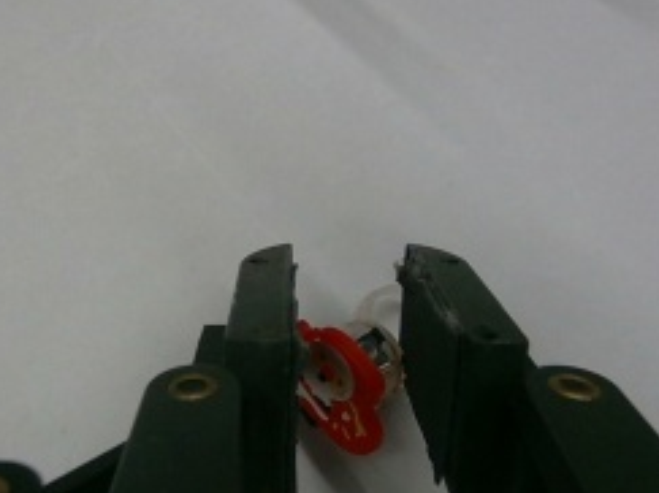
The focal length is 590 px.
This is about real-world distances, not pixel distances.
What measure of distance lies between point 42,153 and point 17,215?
1.8cm

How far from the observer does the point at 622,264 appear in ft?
0.434

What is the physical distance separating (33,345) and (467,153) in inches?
4.19

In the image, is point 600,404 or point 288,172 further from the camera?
point 288,172

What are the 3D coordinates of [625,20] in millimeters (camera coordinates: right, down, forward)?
(83, -64, 171)

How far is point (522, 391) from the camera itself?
70 mm

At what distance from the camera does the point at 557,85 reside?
15.7 centimetres

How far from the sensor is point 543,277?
0.130 meters

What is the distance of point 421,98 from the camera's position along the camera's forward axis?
152 mm

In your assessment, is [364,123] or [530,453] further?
[364,123]

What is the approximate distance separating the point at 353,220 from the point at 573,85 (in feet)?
0.237

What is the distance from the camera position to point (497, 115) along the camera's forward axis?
15.1 centimetres

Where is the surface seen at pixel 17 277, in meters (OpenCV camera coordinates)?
(-0.067, 0.007, 0.122)

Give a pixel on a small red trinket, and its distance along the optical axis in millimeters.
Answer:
[345,394], 83 millimeters

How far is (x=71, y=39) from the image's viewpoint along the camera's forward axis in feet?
0.515

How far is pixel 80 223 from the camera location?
0.130 metres

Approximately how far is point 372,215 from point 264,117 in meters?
0.038
